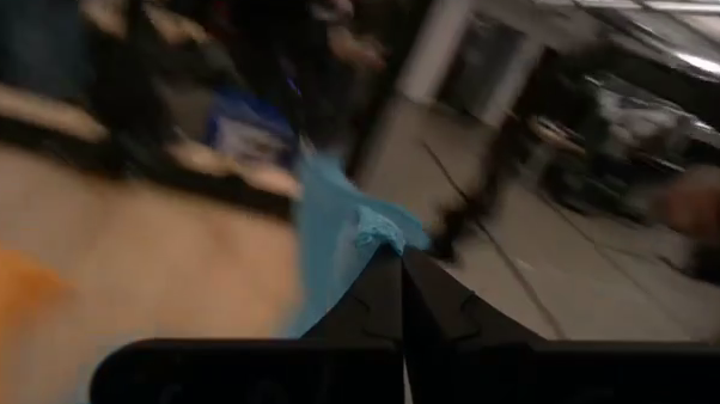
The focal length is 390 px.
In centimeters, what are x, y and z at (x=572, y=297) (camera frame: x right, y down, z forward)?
(150.0, 67.1, 268.7)

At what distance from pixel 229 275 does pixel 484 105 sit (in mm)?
4801

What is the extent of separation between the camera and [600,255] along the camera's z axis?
362.7 centimetres

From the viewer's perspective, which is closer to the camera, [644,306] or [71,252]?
[71,252]

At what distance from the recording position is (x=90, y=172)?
0.589 meters

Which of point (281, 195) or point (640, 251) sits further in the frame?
point (640, 251)

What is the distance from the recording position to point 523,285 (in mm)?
2605

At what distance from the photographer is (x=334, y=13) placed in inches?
11.21

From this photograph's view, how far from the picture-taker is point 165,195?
24.20 inches

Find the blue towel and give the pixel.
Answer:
(380, 231)

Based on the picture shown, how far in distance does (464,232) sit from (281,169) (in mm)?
394

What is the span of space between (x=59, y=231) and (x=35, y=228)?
22 mm

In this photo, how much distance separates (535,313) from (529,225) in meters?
1.496

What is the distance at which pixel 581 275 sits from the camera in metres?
3.072

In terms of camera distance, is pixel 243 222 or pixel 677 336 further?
pixel 677 336

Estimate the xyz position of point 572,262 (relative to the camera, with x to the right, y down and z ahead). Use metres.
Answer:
(1.797, 0.511, 3.222)

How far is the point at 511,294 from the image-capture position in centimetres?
243.7

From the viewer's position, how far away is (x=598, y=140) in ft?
13.685
